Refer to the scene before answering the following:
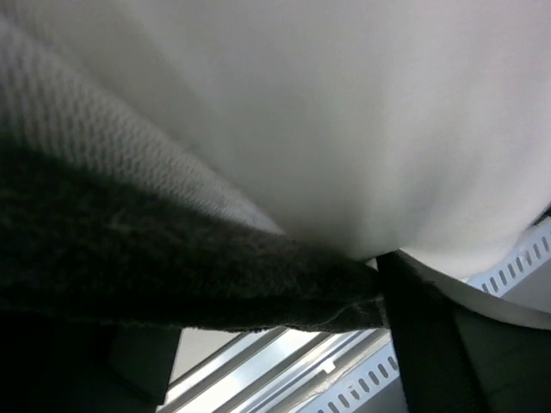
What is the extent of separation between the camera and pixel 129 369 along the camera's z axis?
9.0 cm

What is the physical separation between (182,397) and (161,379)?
0.176 meters

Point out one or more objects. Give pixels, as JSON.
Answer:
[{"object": "pillow", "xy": [362, 120]}]

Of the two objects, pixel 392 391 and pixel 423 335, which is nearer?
pixel 423 335

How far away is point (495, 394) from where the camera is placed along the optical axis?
0.215 feet

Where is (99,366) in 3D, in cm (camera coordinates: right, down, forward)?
(-4.1, 3.7, 7.6)

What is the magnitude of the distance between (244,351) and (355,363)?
0.334ft

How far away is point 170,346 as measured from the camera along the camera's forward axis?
4.71 inches

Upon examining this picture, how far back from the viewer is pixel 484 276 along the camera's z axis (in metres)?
0.304

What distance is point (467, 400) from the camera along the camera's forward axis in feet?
0.244

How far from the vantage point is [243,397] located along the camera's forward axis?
272 mm

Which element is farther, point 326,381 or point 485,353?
point 326,381

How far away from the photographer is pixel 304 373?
28.2 centimetres

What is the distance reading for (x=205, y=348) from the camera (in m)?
0.255

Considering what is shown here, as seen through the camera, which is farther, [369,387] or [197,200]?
[369,387]

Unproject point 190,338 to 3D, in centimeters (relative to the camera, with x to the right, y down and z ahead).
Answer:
(-6.7, 9.9, 25.1)

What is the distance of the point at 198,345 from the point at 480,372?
0.733 feet
